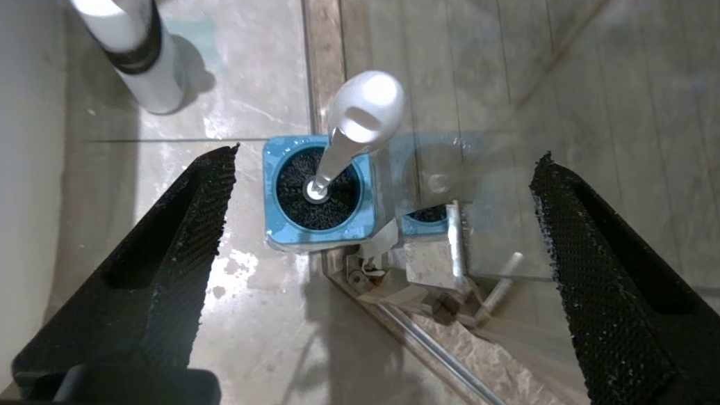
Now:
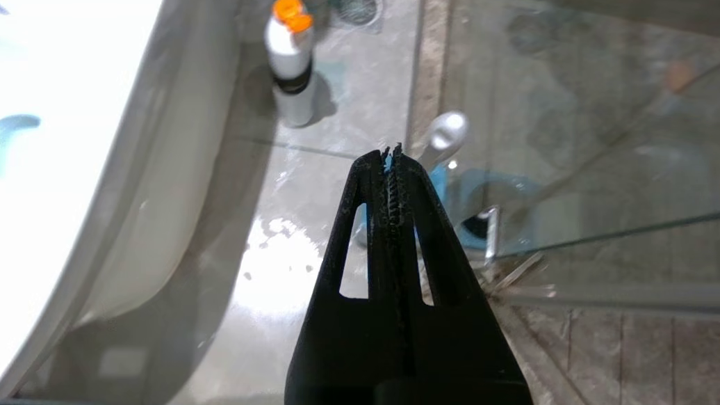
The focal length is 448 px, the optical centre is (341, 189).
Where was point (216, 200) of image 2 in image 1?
[75, 231]
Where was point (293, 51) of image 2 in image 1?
[116, 11]
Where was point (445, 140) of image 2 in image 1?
[366, 126]
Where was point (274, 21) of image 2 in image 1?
out of view
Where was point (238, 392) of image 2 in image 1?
out of view
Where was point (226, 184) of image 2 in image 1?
[84, 207]
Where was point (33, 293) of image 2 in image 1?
out of view
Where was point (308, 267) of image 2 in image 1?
[219, 290]
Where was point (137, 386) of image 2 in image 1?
out of view
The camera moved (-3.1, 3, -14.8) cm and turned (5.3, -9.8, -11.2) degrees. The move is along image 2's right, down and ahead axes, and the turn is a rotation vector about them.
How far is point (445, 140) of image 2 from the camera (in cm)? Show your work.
Same point in image 1: (366, 126)
Lens distortion: small
With the camera's turn undone = (366, 126) rotated by (-5.3, 9.8, 11.2) degrees = (451, 180)
Parallax in y = 180 − 140 = 40 px
Pixels from centre = 180 − 189 = -9 px
Depth = (focal length × move down − pixels from centre × move ahead) / parallax = (448 × 3 − (-9) × (-14.8)) / 40 = (1344 − 133.2) / 40 = 1210.8 / 40 = 30.3 cm
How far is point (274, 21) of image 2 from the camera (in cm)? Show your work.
Same point in image 1: out of view, so can't triangulate
Estimated depth ≈ 52.3 cm
